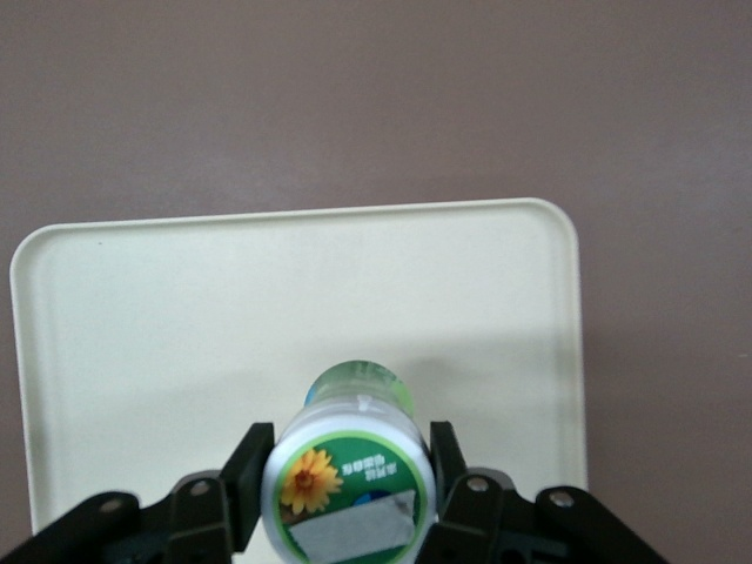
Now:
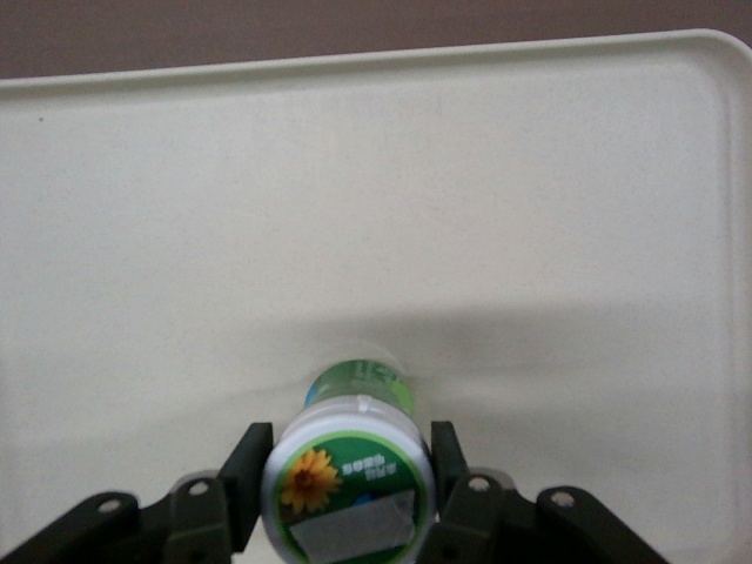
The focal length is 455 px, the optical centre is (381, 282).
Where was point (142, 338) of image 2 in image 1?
[158, 389]
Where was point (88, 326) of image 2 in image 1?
[122, 380]
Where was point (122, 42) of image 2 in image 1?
[154, 197]
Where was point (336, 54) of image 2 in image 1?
[292, 207]
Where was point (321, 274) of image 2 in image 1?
[278, 349]
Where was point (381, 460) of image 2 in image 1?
moved
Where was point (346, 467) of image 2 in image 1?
moved
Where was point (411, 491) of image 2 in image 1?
moved
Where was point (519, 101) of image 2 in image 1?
[411, 239]
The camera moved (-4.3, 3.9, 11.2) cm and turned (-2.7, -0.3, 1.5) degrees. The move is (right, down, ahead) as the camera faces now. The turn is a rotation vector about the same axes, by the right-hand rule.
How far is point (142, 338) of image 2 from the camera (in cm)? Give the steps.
Same point in image 1: (158, 389)
Lens distortion: small
Corrected for the turn = (158, 389) rotated by (2.7, 0.3, -1.5) degrees = (166, 372)
Disparity in y = 372 - 338 = 34 px
Pixels from centre = 372 - 282 = 90 px
Depth = (focal length · move down - pixels from centre · move ahead) / disparity = (455 · 3.9 - 90 · 11.2) / 34 = (1774.5 - 1008) / 34 = 766.5 / 34 = 22.5 cm
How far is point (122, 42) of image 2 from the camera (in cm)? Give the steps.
Same point in image 1: (154, 197)
Lens distortion: small
Corrected for the turn = (154, 197) rotated by (2.7, 0.3, -1.5) degrees = (152, 181)
Disparity in y = 181 - 42 = 139 px
Pixels from centre = 181 - 282 = -101 px
Depth = (focal length · move down - pixels from centre · move ahead) / disparity = (455 · 3.9 - (-101) · 11.2) / 139 = (1774.5 - (-1131.2)) / 139 = 2905.7 / 139 = 20.9 cm
